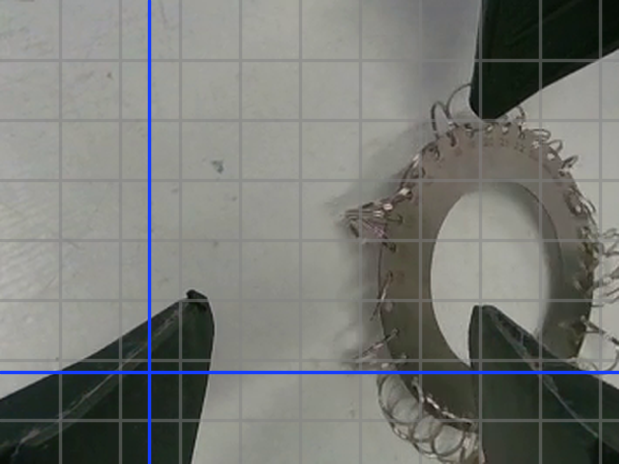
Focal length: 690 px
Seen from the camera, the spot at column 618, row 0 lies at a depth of 23 centimeters.
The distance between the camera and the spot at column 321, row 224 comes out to 29 centimeters.
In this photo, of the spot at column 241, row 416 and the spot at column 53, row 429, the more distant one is the spot at column 241, row 416.
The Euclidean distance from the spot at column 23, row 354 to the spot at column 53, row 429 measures 17 centimeters.
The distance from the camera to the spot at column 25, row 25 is 26 centimeters.
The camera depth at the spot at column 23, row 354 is 24 centimeters.
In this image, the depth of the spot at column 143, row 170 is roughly 26 centimeters.
